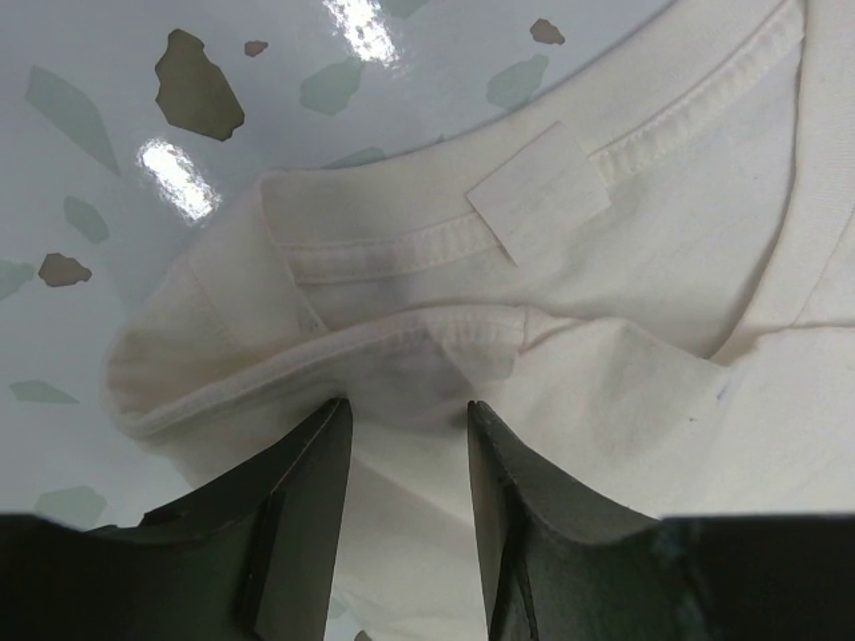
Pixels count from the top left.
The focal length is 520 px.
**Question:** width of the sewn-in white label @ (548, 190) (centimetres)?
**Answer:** I'd put it at 3.1 centimetres.

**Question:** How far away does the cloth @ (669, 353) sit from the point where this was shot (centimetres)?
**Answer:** It's 16.4 centimetres away.

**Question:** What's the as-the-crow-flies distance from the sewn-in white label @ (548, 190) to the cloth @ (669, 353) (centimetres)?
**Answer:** The distance is about 6.8 centimetres.

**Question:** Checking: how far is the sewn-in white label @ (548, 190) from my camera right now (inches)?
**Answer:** 5.4 inches or so.

